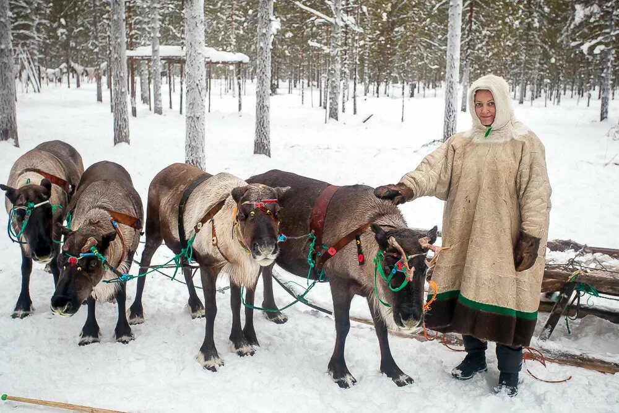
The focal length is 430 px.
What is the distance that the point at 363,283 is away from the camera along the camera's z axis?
12.3 ft

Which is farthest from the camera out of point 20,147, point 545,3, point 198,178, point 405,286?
point 545,3

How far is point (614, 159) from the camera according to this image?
39.8 feet

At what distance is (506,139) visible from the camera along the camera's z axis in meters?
3.47

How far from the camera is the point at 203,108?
9.68 m

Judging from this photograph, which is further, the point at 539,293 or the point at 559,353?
the point at 559,353

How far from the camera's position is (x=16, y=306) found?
16.3 feet

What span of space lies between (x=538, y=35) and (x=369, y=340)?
3908cm

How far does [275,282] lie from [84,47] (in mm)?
45875

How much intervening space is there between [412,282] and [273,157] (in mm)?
11376

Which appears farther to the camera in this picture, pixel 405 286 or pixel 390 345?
pixel 390 345

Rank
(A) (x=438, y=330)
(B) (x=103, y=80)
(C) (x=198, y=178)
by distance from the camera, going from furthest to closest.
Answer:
(B) (x=103, y=80) → (C) (x=198, y=178) → (A) (x=438, y=330)

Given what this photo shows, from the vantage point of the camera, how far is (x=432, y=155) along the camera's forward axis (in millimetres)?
3775

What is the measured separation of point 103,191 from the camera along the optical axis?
188 inches

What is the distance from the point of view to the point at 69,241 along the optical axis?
151 inches

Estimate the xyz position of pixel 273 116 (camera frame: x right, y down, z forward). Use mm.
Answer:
(-2249, -5613, 26672)

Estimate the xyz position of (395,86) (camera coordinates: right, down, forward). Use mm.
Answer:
(10493, -14518, 52188)

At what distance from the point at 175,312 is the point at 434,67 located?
40.5 m

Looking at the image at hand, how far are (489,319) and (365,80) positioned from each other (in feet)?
123

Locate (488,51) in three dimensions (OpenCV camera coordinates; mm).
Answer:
(14996, -13002, 35938)

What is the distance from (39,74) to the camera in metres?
37.1

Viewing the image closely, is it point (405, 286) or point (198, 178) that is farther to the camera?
point (198, 178)

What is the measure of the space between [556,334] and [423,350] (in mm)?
1778
